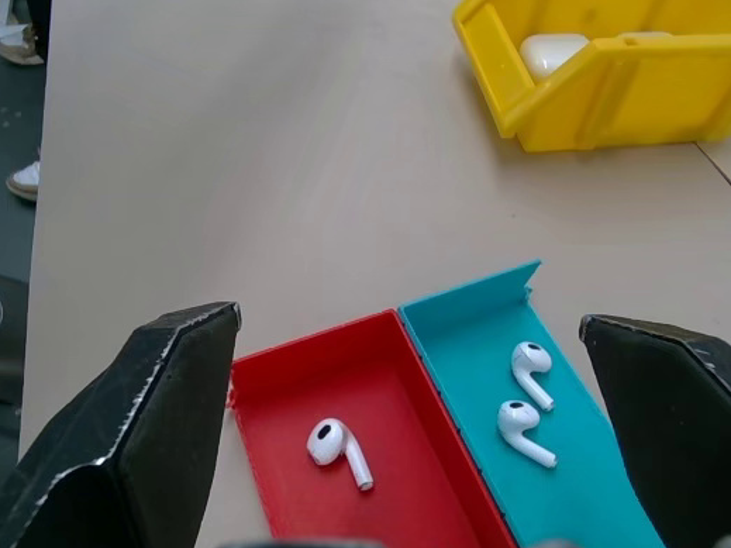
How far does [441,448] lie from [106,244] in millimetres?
188

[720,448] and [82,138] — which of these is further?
[82,138]

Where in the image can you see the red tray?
(283, 417)

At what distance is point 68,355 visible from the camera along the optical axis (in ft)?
0.783

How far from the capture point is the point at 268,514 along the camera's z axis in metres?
0.202

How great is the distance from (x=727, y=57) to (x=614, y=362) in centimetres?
28.3

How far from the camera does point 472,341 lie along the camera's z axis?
251 mm

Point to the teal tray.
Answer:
(592,502)

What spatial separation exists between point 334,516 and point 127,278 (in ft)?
0.481

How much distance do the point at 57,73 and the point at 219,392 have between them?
1.133ft

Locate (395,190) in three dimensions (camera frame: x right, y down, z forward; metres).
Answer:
(0.017, -0.046, 0.309)

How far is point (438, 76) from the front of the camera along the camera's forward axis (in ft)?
1.231

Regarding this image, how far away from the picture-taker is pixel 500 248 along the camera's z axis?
0.288m

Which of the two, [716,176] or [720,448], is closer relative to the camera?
[720,448]

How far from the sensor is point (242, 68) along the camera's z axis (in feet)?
1.208

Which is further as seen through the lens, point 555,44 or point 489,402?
point 555,44

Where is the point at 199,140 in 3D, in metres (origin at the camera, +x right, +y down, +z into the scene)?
(-0.096, -0.077, 0.324)

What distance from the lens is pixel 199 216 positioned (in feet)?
0.950

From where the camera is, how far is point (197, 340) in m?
0.080
